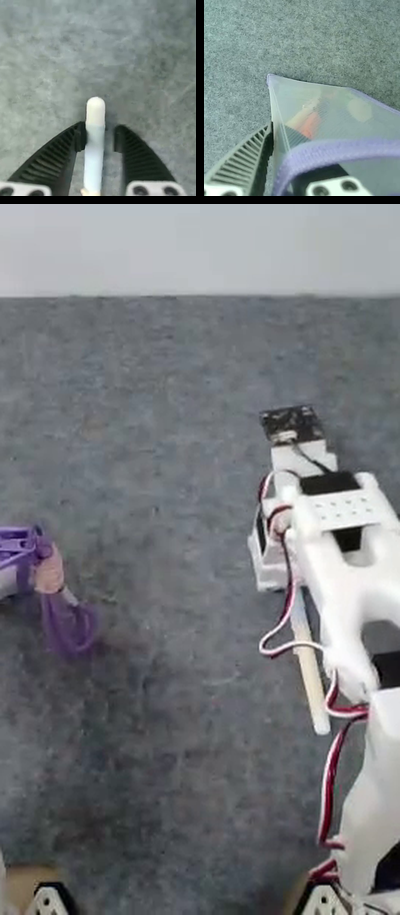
From the look of it, the point at (340, 90) is 27.3 cm from the camera.
The camera sees the point at (353, 87) at a depth of 28.9 cm.
The depth of the point at (207, 33) is 27.6 cm.
